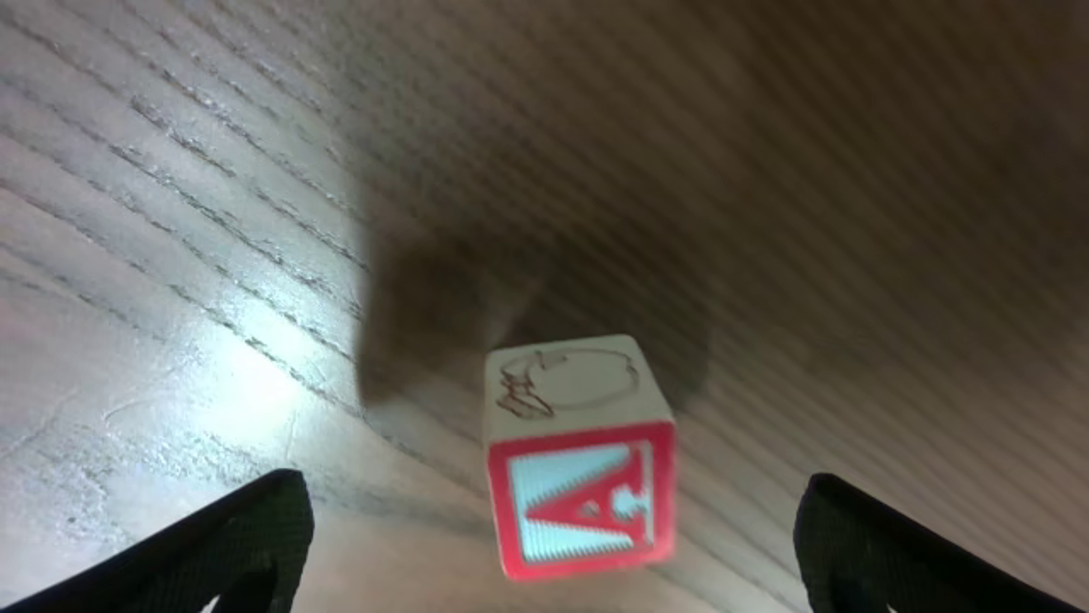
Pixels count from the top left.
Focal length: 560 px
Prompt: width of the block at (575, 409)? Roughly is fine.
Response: Width-wise, the block at (575, 409) comes in at 0.03 meters.

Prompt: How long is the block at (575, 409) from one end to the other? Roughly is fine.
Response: Judging from the image, the block at (575, 409) is about 0.04 meters long.

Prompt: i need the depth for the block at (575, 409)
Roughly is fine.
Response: From the lens, the block at (575, 409) is about 0.09 meters away.

